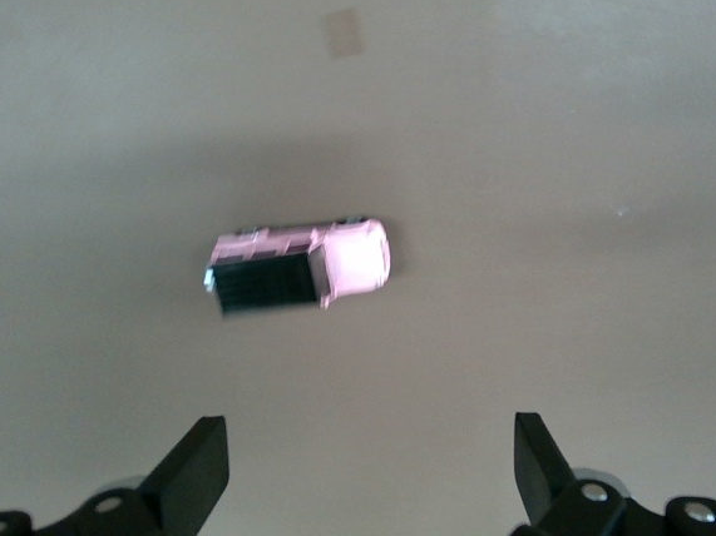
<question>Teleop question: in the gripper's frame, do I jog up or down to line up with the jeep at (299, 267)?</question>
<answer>Up.</answer>
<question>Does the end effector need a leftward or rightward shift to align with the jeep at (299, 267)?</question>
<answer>Left.</answer>
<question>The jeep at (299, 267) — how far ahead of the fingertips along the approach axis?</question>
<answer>17.5 cm.</answer>
